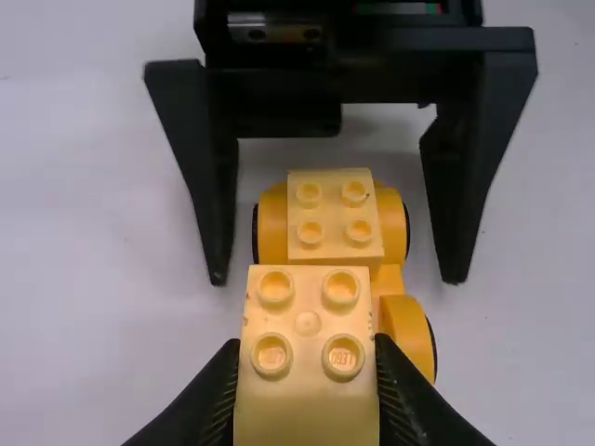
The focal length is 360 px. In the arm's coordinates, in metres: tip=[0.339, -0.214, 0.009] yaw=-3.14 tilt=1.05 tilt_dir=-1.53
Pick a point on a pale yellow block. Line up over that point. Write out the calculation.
Pale yellow block: at (307, 392)
Spot straight below the gripper: (307, 358)
Offset right in the image ≈ 0.000 m
Offset up in the image ≈ -0.011 m
Image right, in the arm's axes = (cos(yaw), sin(yaw)) = (cos(-3.14), sin(-3.14)) = (-1.000, -0.002)
Image up, in the arm's axes = (-sin(yaw), cos(yaw)) = (0.002, -1.000)
Move = offset right × image right + offset up × image up = 0.000 × (-1.000, -0.002) + (-0.011) × (0.002, -1.000) = (0.000, 0.011) m
Target = tip + move = (0.339, -0.214) + (0.000, 0.011) = (0.339, -0.203) m
Length of the move = √(0.000² + 0.011²) = 0.011 m
Lined up before the move (within 0.02 m)? 0.011 < 0.02, so yes
